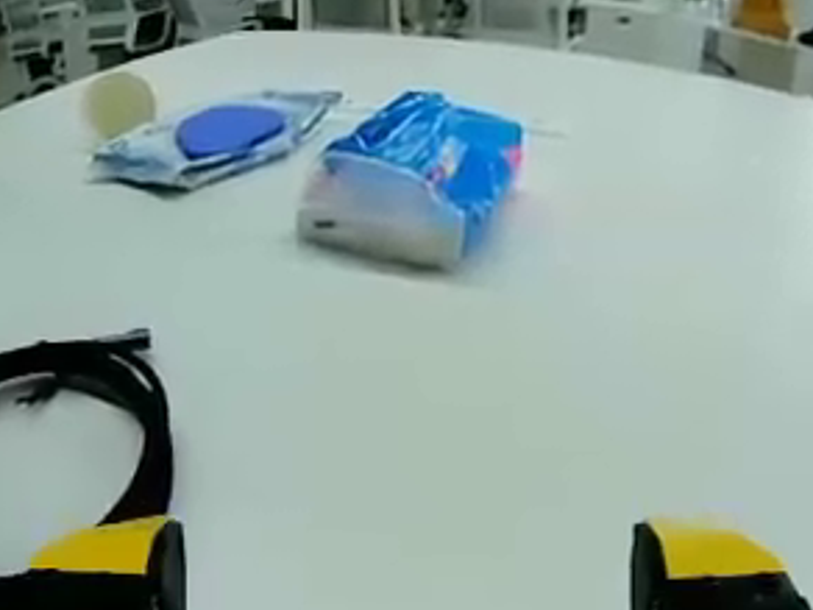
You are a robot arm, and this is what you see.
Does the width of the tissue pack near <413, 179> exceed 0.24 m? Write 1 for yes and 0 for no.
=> 0
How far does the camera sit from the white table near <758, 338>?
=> 25.7 cm
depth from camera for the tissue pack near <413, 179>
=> 30.4 cm
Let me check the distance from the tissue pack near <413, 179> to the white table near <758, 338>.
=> 20.2 cm
